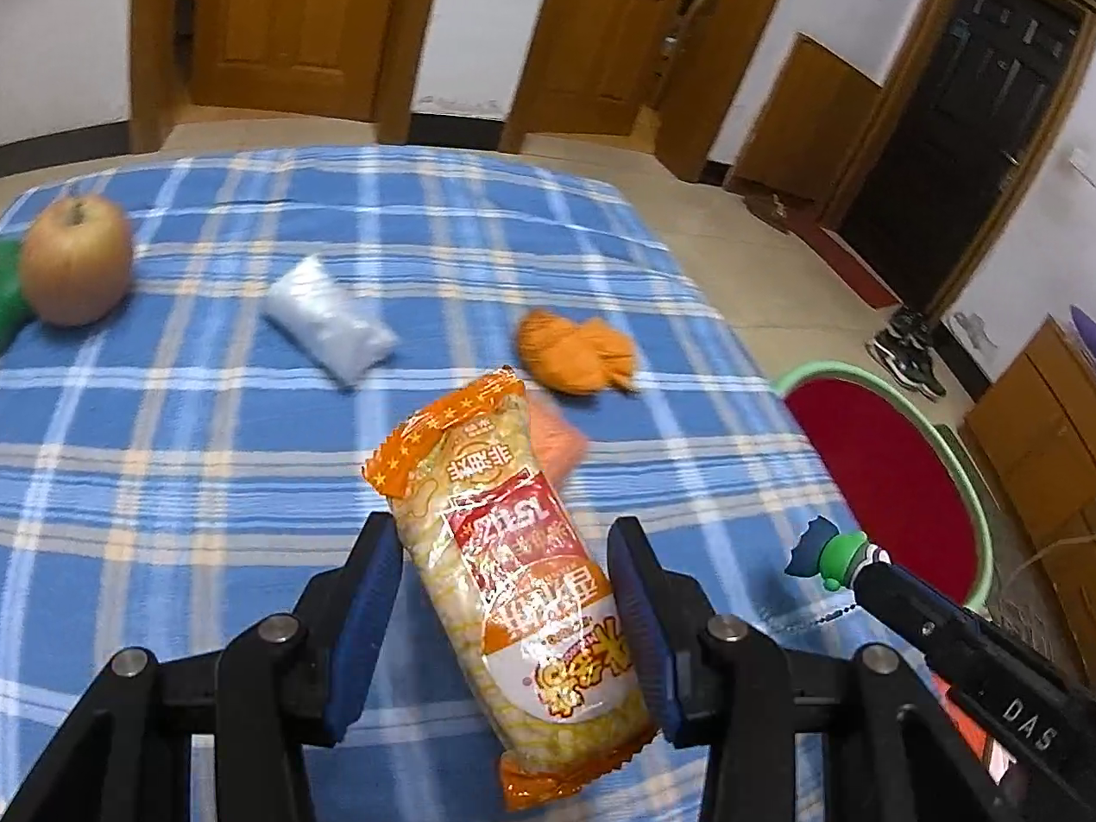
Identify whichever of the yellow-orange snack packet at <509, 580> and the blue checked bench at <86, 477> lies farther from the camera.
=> The blue checked bench sits farther back.
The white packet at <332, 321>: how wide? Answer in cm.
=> About 3.5 cm across.
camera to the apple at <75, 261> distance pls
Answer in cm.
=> I'd say 18.3 cm.
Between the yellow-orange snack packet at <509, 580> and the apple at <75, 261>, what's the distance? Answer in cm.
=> 24.2 cm
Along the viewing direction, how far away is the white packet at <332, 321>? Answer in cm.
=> Maybe 22.9 cm.
